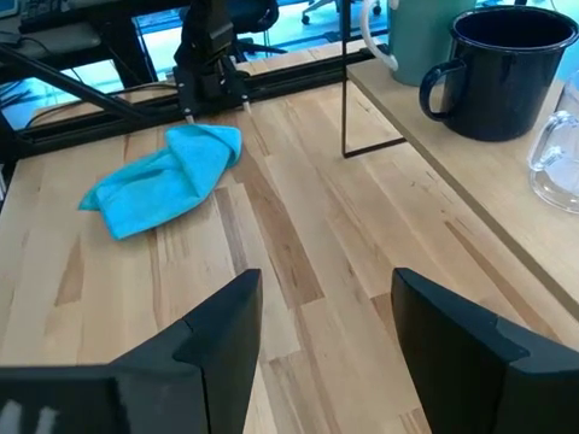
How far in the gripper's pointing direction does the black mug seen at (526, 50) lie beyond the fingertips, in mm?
232
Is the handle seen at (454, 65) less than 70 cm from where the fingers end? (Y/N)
Y.
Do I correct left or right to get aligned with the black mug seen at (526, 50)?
right
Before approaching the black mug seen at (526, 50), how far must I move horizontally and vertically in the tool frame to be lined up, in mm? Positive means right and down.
(169, -72)
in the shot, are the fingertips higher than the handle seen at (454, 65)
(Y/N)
N.
